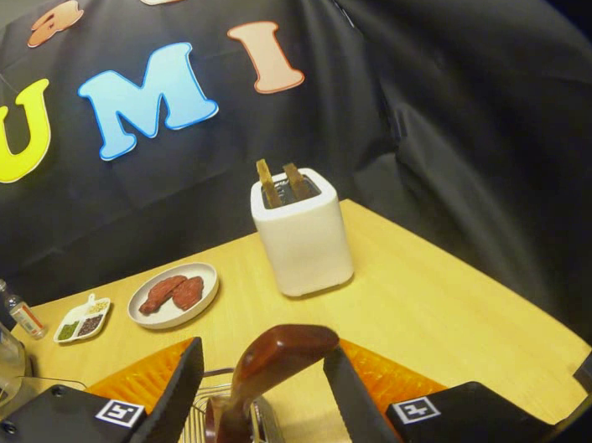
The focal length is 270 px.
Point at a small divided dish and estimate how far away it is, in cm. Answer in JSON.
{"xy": [81, 320], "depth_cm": 50.4}
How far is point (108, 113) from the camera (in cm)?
62.5
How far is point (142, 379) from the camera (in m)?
0.089
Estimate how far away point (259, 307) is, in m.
0.416
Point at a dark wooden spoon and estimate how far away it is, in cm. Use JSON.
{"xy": [272, 362], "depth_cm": 9.6}
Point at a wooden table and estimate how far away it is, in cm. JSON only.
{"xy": [436, 315], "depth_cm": 27.1}
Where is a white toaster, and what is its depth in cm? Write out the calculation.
Pixel: (303, 236)
Edge pixels: (259, 237), (342, 218)
Apparent span = sqrt((342 - 259)^2 + (237 - 218)^2) = 85 px
Actual span ≈ 11.2 cm
Depth = focal length * actual span / apparent span = 270 * 11.2 / 85 = 35.6 cm
